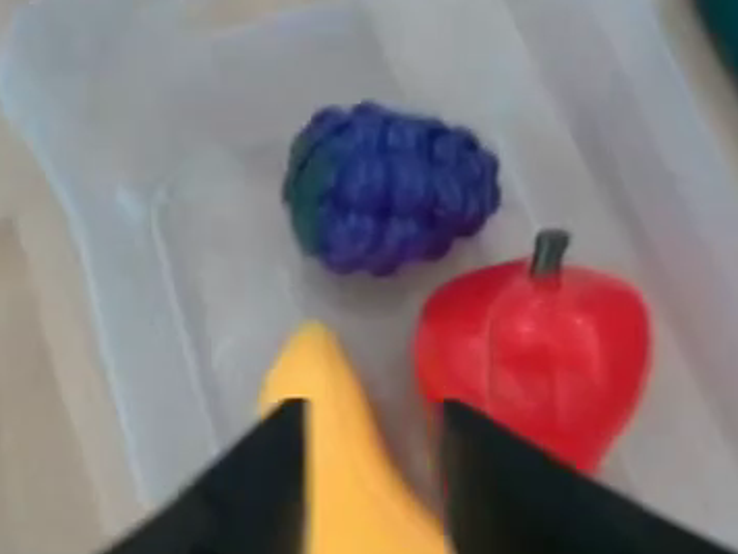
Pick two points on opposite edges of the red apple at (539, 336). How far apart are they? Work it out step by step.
Physical span ≈ 5.4 cm
Endpoints: (435, 290), (645, 384)
Apparent span = sqrt((645 - 435)^2 + (384 - 290)^2) = 230 px
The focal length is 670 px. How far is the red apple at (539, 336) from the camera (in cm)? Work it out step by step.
Distance from the camera = focal length * physical span / apparent span = 670 * 5.4 / 230 = 15.7 cm
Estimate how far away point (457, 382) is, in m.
0.160
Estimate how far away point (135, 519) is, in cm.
20.3
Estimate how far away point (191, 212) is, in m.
0.223
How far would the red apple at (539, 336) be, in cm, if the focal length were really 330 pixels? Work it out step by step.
Distance from the camera = focal length * physical span / apparent span = 330 * 5.4 / 230 = 7.7 cm
